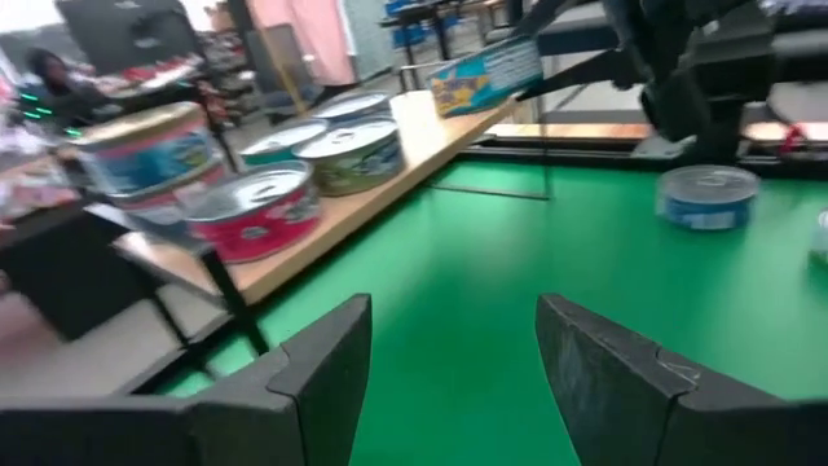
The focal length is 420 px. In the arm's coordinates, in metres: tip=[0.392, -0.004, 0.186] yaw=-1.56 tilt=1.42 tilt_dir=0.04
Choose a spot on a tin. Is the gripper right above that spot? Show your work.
Tin: pixel (355, 154)
Where the gripper would land: below the picture
Error right in the picture ≈ -0.059 m
Error up in the picture ≈ 0.206 m
Picture right, in the arm's axes = (cos(yaw), sin(yaw)) = (cos(-1.56), sin(-1.56)) = (0.011, -1.000)
Picture up, in the arm's axes = (-sin(yaw), cos(yaw)) = (1.000, 0.011)
Move = error right × picture right + error up × picture up = -0.059 × (0.011, -1.000) + 0.206 × (1.000, 0.011) = (0.205, 0.061) m
New position = tip + move = (0.392, -0.004) + (0.205, 0.061) = (0.597, 0.057) m
Length of the move = √(0.205² + 0.061²) = 0.214 m
Lined up (within 0.02 m)? 0.214 ≥ 0.02, so no
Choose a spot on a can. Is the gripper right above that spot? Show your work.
Can: pixel (705, 192)
Where the gripper would land: below the picture
Error right in the picture ≈ 0.256 m
Error up in the picture ≈ 0.297 m
Picture right, in the arm's axes = (cos(yaw), sin(yaw)) = (cos(-1.56), sin(-1.56)) = (0.011, -1.000)
Picture up, in the arm's axes = (-sin(yaw), cos(yaw)) = (1.000, 0.011)
Move = error right × picture right + error up × picture up = 0.256 × (0.011, -1.000) + 0.297 × (1.000, 0.011) = (0.300, -0.253) m
New position = tip + move = (0.392, -0.004) + (0.300, -0.253) = (0.692, -0.257) m
Length of the move = √(0.300² + (-0.253)²) = 0.392 m
Lined up (within 0.02 m)? 0.392 ≥ 0.02, so no
